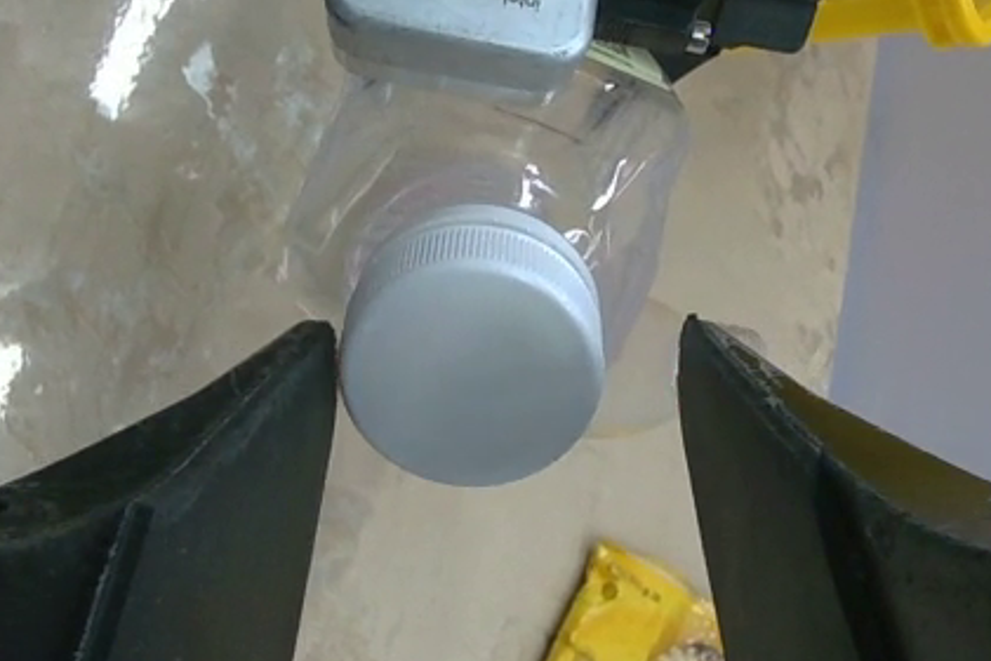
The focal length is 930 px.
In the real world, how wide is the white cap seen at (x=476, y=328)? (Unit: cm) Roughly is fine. 4 centimeters
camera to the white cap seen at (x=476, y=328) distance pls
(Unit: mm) 134 millimeters
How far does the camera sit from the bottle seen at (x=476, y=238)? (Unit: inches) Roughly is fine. 5 inches
